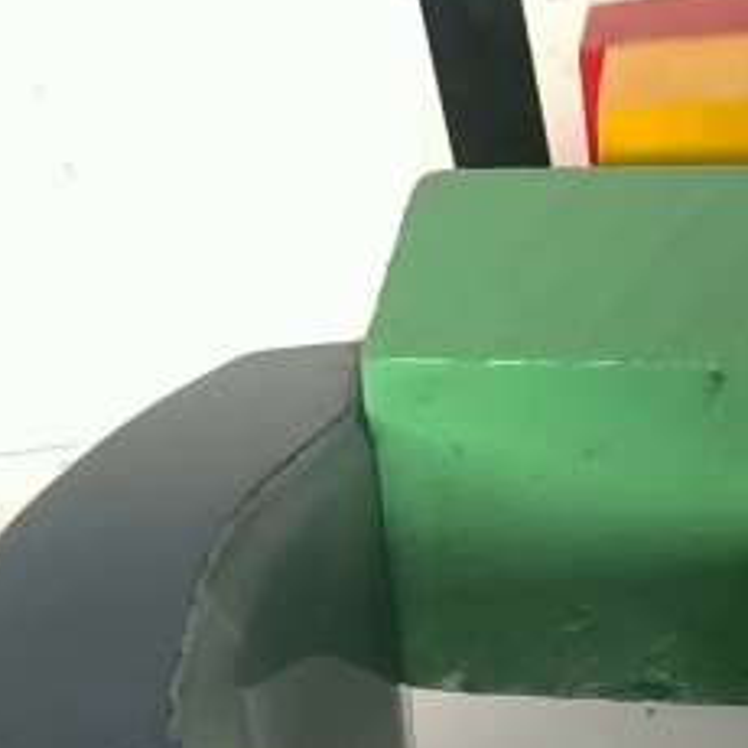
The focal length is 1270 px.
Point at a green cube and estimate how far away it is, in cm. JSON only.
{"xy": [603, 359], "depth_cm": 9.9}
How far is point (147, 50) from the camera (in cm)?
24.2
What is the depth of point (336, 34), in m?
0.234
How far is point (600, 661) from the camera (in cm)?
11.3
